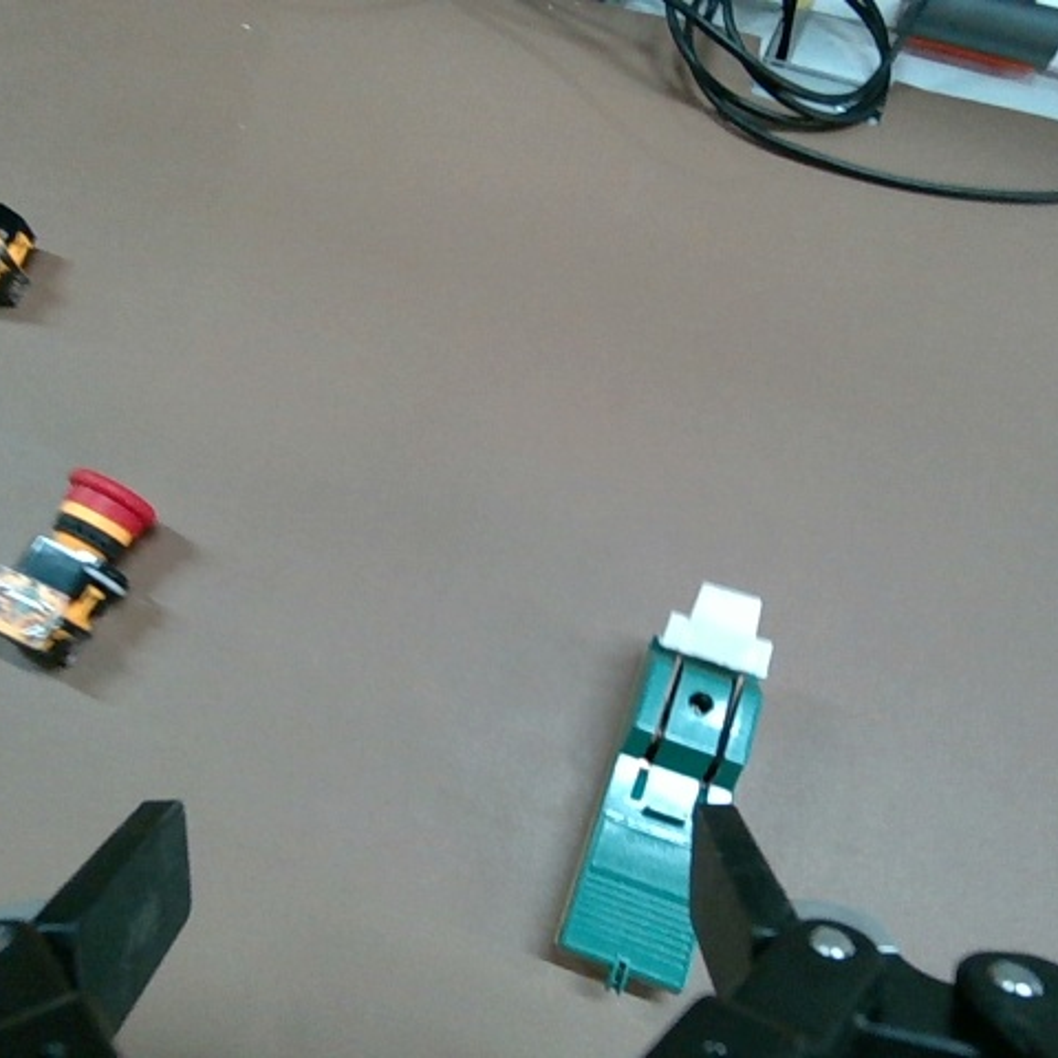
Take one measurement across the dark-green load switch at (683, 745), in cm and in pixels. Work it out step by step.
True size ≈ 14.3 cm
Opposite edges: (613, 988), (730, 588)
Size in pixels = √((730 - 613)² + (988 - 588)²) = 417 px
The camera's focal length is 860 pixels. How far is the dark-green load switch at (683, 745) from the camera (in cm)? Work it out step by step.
Depth = focal length · true size / size in pixels = 860 · 14.3 / 417 = 29.5 cm
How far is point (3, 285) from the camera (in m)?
0.422
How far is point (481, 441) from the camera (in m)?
0.400
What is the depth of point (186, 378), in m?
0.414
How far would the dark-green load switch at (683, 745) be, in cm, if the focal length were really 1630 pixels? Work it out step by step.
Depth = focal length · true size / size in pixels = 1630 · 14.3 / 417 = 55.9 cm
